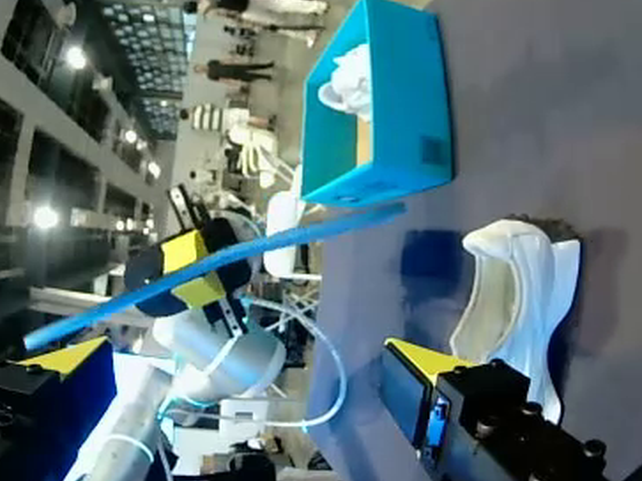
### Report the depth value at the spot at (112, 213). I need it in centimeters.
665.6 cm

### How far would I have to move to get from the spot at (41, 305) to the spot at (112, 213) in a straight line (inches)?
95.1 in

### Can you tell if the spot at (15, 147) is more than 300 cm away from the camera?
yes

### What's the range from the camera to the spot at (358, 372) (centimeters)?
79.0 cm

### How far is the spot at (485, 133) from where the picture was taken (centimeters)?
46.3 cm

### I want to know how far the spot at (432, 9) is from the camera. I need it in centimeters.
55.7 cm

